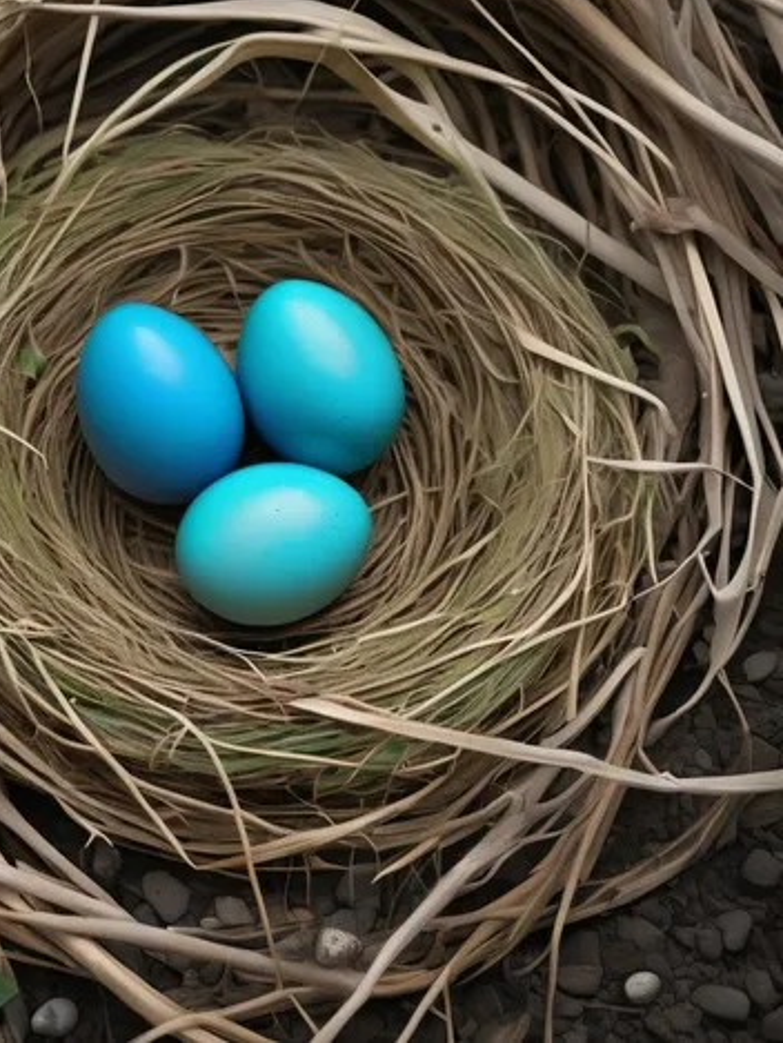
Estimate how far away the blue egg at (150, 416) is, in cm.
63.6
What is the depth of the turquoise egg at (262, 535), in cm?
63.2
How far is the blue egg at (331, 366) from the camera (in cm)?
63.8
